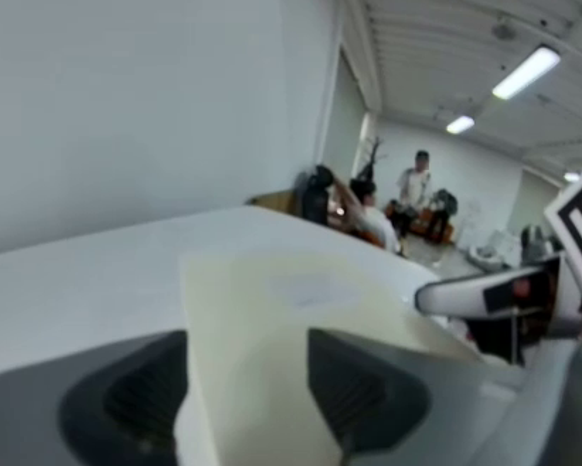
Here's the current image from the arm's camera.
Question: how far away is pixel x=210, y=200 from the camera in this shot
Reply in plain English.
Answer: About 73.4 cm.

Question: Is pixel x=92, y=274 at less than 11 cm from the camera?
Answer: no

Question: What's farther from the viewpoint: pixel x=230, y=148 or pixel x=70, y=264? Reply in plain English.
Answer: Pixel x=230, y=148, it's more distant.

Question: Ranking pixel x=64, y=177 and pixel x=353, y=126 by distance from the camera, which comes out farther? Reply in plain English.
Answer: I'd go with pixel x=353, y=126.

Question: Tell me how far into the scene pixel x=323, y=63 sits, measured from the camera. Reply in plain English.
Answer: It's roughly 126.9 cm from the lens.

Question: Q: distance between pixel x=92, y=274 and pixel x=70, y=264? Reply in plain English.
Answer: 5.6 cm

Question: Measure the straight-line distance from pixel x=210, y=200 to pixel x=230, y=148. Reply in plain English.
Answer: About 21.4 cm.

